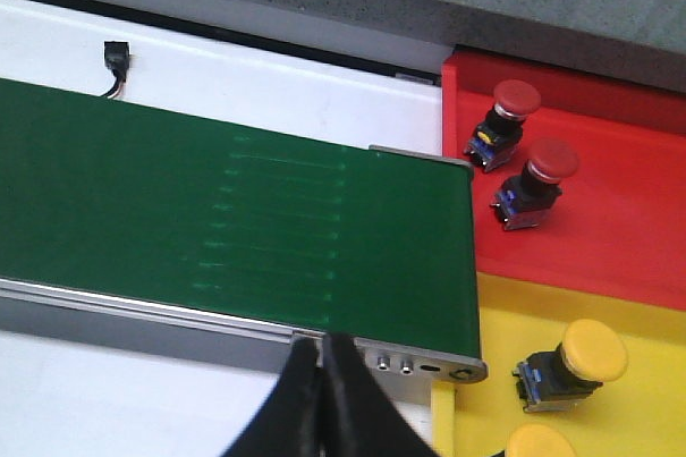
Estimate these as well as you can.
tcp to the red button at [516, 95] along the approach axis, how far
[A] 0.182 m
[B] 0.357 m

B

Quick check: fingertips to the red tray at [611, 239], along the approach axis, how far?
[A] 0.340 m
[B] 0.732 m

A

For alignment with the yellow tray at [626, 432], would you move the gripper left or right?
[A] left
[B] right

B

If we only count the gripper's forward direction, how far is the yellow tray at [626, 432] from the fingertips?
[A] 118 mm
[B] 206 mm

B

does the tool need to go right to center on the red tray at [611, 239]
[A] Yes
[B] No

A

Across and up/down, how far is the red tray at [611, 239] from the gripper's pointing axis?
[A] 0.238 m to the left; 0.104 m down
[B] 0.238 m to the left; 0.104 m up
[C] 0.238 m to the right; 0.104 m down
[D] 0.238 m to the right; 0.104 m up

C

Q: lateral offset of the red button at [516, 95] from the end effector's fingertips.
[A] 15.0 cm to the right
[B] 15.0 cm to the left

A

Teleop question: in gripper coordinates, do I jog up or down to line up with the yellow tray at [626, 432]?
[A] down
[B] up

A

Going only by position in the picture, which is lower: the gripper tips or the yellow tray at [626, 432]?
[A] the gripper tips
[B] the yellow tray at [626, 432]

B

